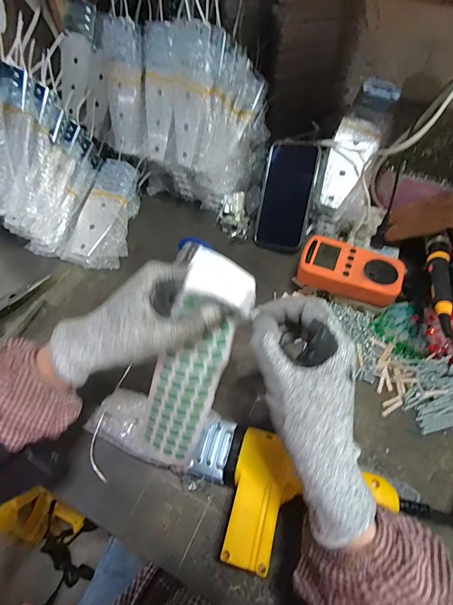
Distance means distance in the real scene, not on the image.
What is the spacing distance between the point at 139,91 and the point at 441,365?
0.54 metres

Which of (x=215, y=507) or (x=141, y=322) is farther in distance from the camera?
(x=215, y=507)

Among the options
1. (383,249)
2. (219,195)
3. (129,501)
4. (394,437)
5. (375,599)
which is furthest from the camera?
(219,195)

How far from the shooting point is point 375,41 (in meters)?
0.55

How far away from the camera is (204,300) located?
0.27m

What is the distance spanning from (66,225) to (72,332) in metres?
0.31

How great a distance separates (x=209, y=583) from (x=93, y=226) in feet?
1.53

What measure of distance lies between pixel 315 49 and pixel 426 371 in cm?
50.5

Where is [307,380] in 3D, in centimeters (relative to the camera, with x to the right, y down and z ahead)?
(5.5, 5.3, 22.4)

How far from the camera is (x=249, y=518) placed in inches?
11.90

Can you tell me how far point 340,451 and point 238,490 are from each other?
0.14 m

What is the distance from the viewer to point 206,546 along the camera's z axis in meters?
0.33

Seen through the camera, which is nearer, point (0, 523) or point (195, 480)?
point (195, 480)

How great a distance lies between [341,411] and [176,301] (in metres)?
0.14

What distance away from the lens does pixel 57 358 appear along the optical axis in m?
0.26

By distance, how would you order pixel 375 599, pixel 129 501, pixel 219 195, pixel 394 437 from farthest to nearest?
pixel 219 195 > pixel 394 437 > pixel 129 501 > pixel 375 599

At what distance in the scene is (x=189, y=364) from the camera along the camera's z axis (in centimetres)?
29.6

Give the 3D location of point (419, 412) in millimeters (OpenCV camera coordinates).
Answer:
(229, 130, 392)

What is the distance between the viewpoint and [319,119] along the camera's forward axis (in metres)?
0.62

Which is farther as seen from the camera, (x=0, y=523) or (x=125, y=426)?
(x=0, y=523)

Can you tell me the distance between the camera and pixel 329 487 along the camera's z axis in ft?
0.70

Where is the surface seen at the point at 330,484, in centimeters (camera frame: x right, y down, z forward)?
(6.7, 11.7, 21.2)

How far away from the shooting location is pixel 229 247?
53.3cm
